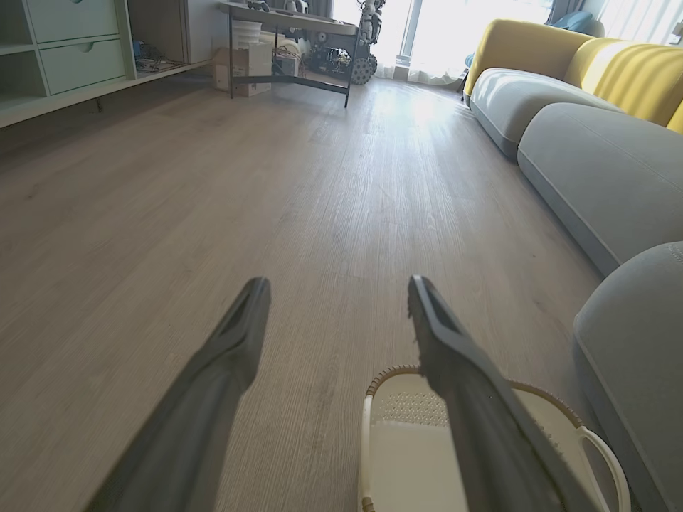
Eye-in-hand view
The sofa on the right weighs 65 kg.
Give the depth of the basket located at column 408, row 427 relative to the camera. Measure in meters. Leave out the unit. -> 0.512
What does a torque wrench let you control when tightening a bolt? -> How much torque is applied
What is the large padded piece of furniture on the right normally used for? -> Sitting or lounging
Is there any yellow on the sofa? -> Yes, there is.
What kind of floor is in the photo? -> A wood-look floor
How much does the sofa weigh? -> 65 kg
